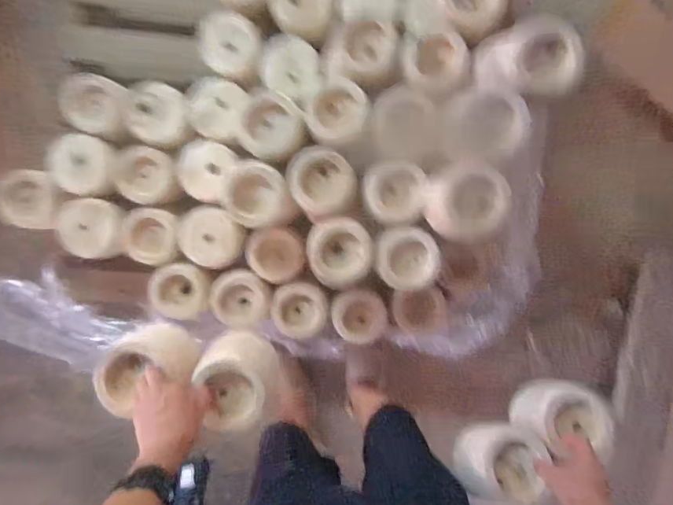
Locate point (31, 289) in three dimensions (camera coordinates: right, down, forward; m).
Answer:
(-0.809, 0.099, 1.197)

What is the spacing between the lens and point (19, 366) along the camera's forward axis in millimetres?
1274

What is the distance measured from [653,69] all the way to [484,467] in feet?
3.657

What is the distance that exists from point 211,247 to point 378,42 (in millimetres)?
551

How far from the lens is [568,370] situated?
123.9 cm

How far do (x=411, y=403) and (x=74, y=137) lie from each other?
0.990 m

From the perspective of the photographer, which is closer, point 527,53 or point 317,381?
point 527,53

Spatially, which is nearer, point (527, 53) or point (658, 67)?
point (527, 53)

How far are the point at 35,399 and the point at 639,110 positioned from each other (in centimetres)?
190.4

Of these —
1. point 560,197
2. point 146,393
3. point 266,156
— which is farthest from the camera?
point 560,197

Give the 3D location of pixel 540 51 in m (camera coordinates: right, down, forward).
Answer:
(0.345, -0.339, 0.756)

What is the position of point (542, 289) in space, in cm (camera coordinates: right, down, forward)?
(58.5, 10.4, 126.8)

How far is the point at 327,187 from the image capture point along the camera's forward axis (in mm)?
908

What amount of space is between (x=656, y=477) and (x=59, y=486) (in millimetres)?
1659

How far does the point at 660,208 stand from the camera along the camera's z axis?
1292 millimetres

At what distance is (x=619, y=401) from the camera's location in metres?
1.169

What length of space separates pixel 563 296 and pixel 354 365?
0.606 m

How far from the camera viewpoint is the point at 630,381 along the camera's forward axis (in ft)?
3.671

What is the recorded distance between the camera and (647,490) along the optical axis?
122.1 cm

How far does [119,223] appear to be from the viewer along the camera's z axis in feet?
3.274

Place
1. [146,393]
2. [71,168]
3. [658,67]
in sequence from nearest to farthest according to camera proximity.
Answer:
[146,393], [71,168], [658,67]

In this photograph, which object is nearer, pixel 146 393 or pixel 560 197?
pixel 146 393

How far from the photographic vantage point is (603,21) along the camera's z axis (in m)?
1.263
